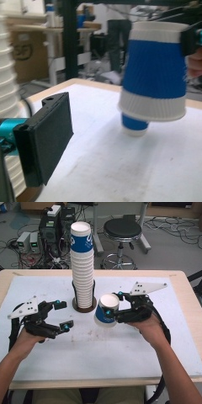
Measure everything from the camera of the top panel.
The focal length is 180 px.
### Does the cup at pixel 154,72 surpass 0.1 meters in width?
No.

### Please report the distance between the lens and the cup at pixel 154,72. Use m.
0.178

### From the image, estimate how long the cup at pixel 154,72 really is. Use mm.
100

